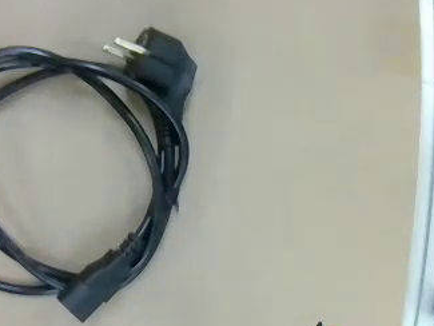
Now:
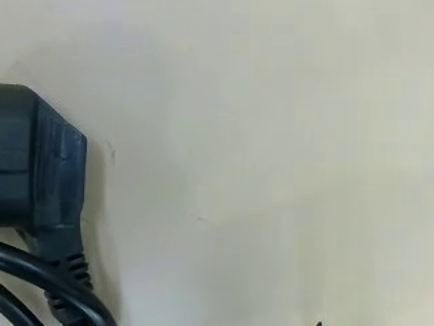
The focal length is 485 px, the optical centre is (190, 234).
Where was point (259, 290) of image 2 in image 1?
[257, 166]
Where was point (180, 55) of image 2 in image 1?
[240, 46]
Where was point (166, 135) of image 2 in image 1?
[227, 79]
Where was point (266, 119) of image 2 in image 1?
[272, 82]
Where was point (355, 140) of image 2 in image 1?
[313, 102]
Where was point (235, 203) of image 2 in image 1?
[252, 118]
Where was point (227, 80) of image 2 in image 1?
[258, 62]
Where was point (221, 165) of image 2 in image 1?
[248, 98]
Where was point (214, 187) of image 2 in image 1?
[244, 108]
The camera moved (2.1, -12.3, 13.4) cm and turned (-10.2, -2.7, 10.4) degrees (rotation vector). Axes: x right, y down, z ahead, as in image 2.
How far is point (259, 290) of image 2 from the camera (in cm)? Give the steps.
Same point in image 1: (257, 166)
Lens distortion: small
Without the rotation = (257, 166) rotated by (10.2, 2.7, -10.4) degrees = (262, 60)
Disparity in y = 60 - 290 = -230 px
Pixels from centre = 60 - 234 = -174 px
Depth = (focal length * move down - pixels from centre * move ahead) / disparity = (485 * (-12.3) - (-174) * 13.4) / (-230) = (-5965.5 - (-2331.6)) / (-230) = -3633.9 / (-230) = 15.8 cm
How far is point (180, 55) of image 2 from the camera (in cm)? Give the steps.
Same point in image 1: (240, 46)
Lens distortion: too large to triangulate
Depth ~ 13.1 cm
